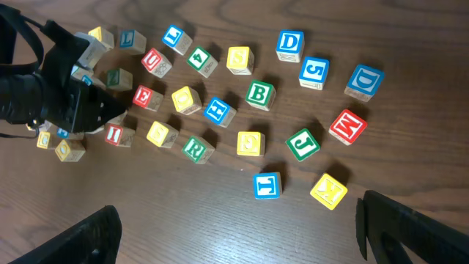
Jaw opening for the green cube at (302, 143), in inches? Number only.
1.1
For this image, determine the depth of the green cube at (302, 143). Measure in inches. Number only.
11.2
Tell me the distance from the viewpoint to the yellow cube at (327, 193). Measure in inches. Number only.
10.5
